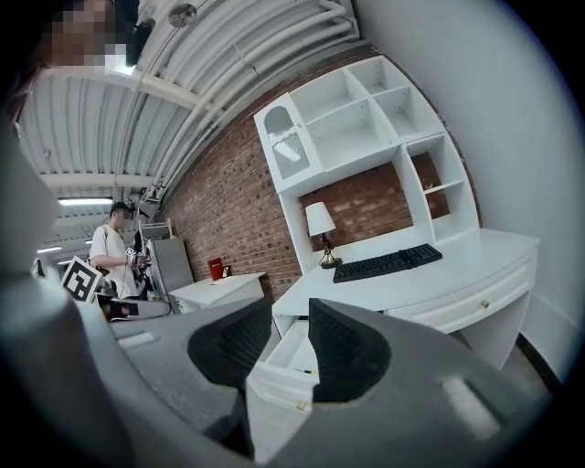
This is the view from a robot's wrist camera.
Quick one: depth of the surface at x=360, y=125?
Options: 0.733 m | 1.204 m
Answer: 0.733 m
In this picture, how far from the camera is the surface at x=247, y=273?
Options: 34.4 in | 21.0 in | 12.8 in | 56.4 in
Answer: 56.4 in
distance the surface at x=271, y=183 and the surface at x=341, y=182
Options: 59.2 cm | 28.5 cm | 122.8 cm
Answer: 59.2 cm
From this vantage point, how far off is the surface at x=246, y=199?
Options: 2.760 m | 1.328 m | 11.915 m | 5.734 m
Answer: 1.328 m
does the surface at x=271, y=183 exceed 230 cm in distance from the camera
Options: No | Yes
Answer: No
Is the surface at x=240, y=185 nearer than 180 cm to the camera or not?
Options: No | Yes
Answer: Yes
